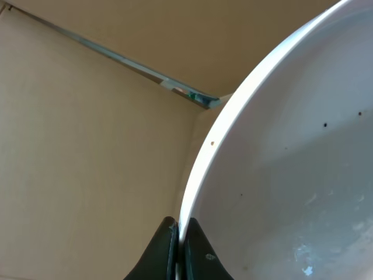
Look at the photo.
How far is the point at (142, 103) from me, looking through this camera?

83.7 centimetres.

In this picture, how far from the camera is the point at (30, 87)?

66.5 centimetres.

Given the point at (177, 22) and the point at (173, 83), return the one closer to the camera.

The point at (177, 22).

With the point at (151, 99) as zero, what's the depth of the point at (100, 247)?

-16.9 centimetres.

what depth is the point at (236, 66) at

66.4 centimetres.

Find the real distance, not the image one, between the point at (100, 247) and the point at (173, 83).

56.0 centimetres.

